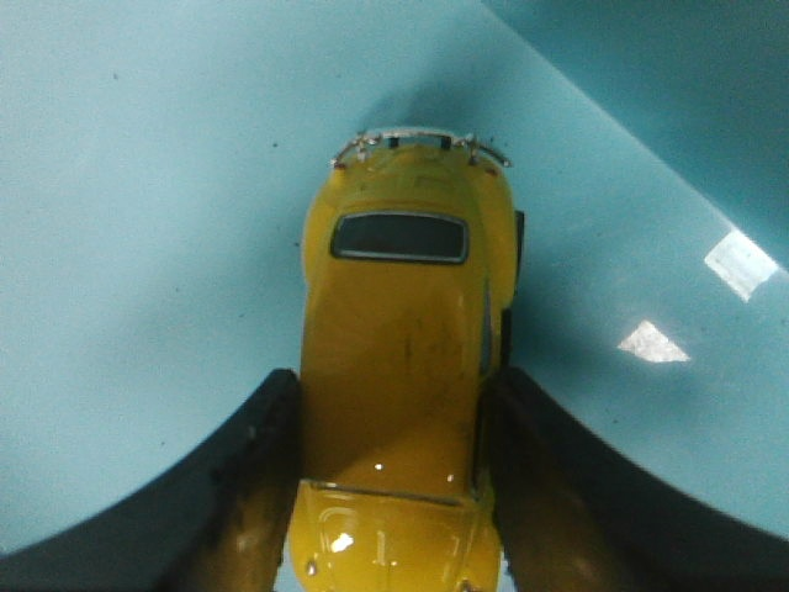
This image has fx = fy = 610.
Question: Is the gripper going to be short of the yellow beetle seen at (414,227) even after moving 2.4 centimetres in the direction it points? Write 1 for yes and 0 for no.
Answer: 0

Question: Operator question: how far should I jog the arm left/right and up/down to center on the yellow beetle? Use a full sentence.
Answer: Lining up the fingers on the yellow beetle means moving them 0.4 centimetres to the right and 4.0 centimetres up.

